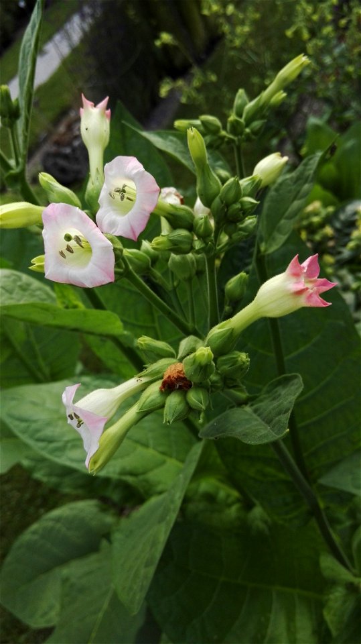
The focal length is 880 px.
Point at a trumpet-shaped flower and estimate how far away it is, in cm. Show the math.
Location: (97, 410)
Edges: (76, 429), (142, 377)
Size in the image = √((142 - 76)² + (429 - 377)²) = 84 px
Physical size ≈ 3.0 cm
Depth = focal length · physical size / size in the image = 880 · 3.0 / 84 = 31.4 cm
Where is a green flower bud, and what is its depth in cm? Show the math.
Location: (203, 169)
Edges: (192, 128), (209, 206)
Size in the image = √((209 - 192)² + (206 - 128)²) = 80 px
Physical size ≈ 3.0 cm
Depth = focal length · physical size / size in the image = 880 · 3.0 / 80 = 33.0 cm
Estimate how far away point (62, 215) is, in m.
0.297
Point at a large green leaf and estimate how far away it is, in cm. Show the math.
Location: (147, 538)
Edges: (119, 597), (198, 443)
Size in the image = √((198 - 119)² + (597 - 443)²) = 173 px
Physical size ≈ 7.6 cm
Depth = focal length · physical size / size in the image = 880 · 7.6 / 173 = 38.7 cm
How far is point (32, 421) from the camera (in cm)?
43.8
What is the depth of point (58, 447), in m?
0.435
